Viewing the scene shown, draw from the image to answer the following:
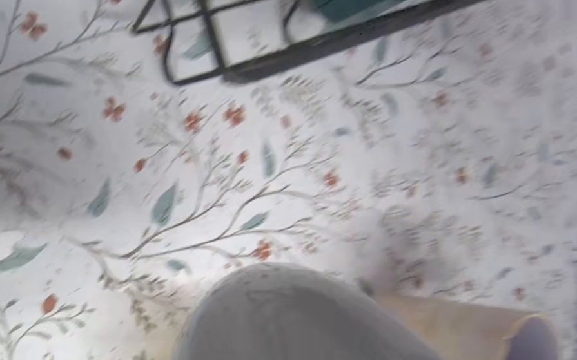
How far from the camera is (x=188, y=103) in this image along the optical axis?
0.988ft

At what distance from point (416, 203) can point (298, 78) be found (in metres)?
0.171

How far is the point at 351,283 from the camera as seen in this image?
1.299ft

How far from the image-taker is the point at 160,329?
0.269m

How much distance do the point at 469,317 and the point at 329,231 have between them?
0.111 m

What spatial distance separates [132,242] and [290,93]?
171 millimetres

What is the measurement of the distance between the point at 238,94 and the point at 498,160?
0.342m

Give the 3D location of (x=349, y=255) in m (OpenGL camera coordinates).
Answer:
(0.047, -0.062, -0.397)

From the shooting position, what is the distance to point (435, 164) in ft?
1.595

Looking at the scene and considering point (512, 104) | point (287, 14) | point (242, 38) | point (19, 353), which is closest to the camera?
point (19, 353)

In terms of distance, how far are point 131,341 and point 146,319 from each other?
0.016 m

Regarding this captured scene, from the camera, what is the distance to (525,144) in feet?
1.967

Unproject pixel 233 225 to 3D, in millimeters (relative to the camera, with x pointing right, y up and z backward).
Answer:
(-41, -31, -317)

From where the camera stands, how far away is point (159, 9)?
0.292 m

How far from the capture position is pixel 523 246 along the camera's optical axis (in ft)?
1.937

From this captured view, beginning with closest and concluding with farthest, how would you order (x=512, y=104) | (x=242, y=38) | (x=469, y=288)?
(x=242, y=38), (x=469, y=288), (x=512, y=104)

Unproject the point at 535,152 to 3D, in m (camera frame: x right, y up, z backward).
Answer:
(0.264, 0.019, -0.613)

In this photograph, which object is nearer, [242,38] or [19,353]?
[19,353]

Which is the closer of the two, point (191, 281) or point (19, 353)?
point (19, 353)

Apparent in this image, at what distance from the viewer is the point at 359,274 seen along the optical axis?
0.404 m

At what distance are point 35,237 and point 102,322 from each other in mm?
65

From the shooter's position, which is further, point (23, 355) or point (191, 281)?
point (191, 281)

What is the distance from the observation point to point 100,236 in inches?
9.75
